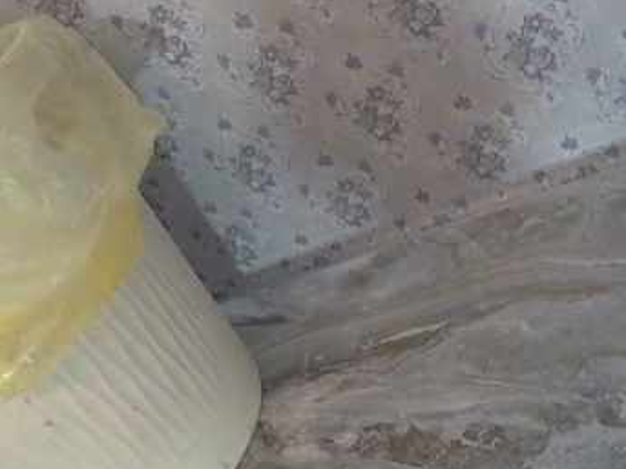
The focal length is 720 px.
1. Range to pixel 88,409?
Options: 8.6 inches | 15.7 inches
15.7 inches
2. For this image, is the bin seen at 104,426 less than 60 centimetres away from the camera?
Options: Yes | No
Yes
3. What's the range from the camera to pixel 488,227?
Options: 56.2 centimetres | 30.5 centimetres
56.2 centimetres
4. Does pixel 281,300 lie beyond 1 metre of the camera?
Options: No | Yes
No
